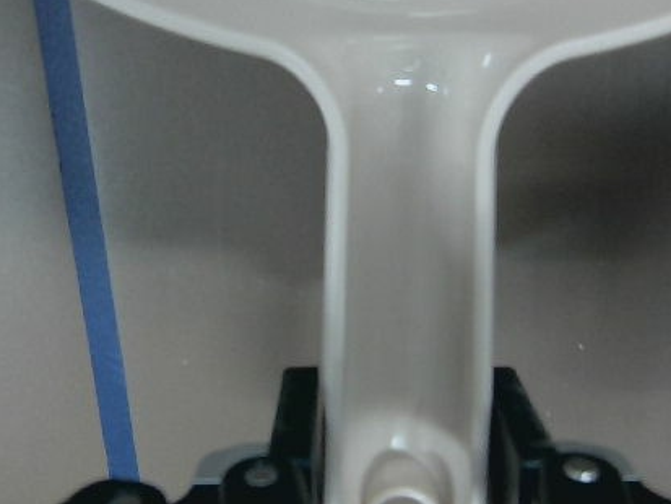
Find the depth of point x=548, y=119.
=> 198 mm
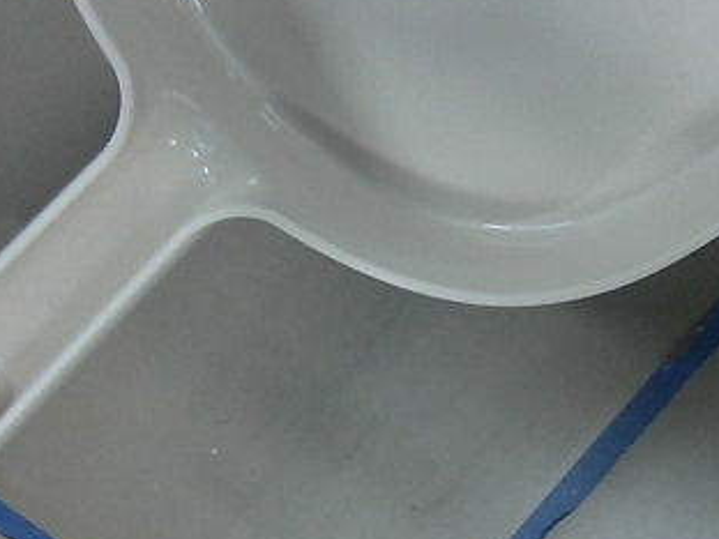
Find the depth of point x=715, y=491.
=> 331 mm
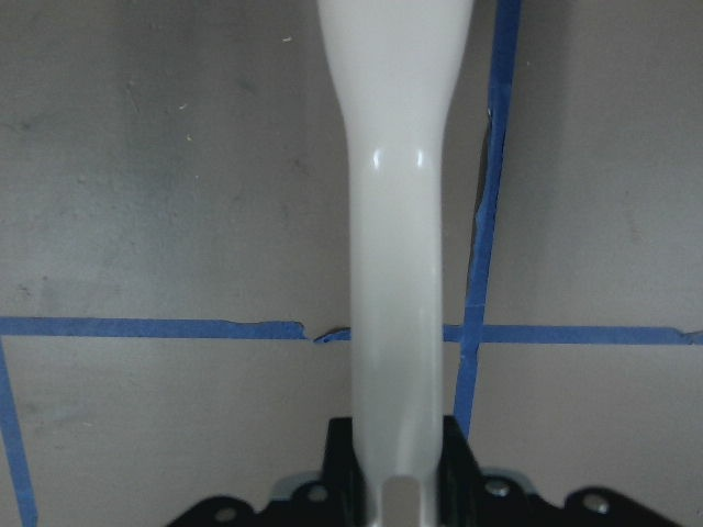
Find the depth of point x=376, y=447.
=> 128 mm
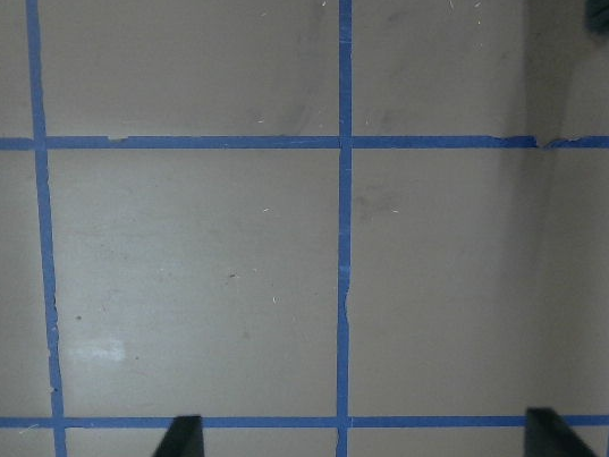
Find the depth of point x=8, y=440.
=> 462 mm
